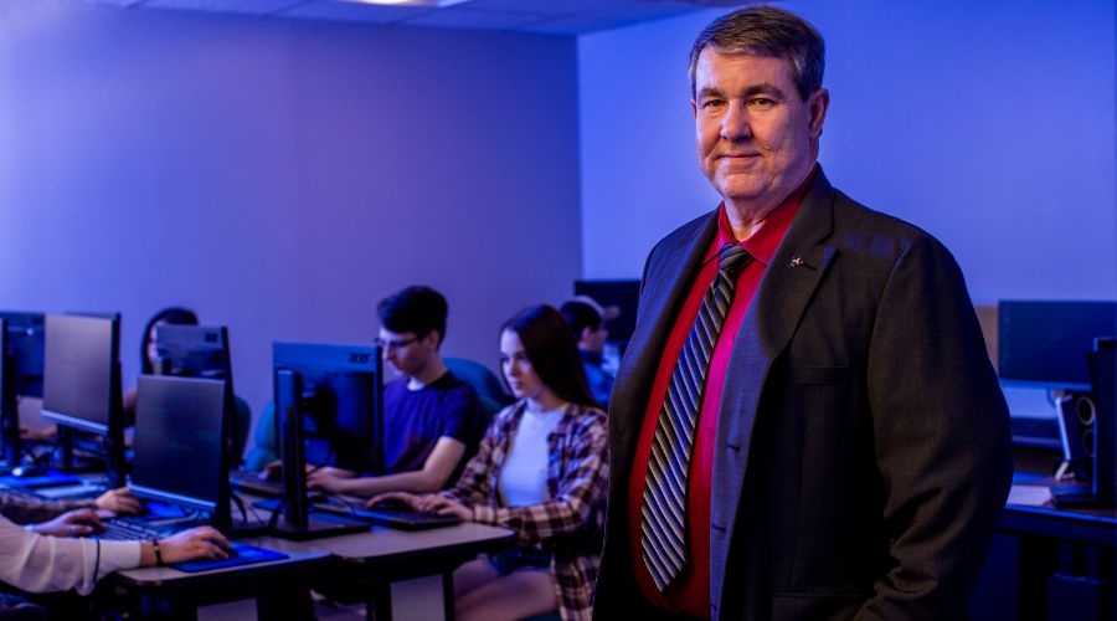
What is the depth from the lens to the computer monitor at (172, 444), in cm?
338.7
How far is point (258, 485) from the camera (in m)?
4.041
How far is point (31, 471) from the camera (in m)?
4.582
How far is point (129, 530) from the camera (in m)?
3.309
